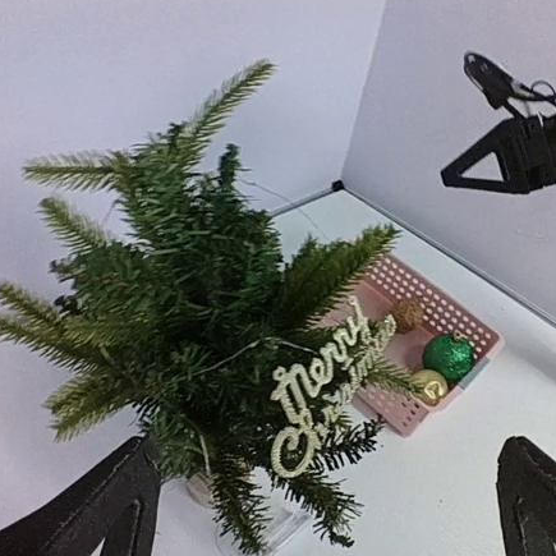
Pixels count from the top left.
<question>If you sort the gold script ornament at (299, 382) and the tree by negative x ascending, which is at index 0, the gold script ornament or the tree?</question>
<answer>the gold script ornament</answer>
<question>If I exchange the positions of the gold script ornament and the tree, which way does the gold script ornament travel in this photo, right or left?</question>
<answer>left</answer>
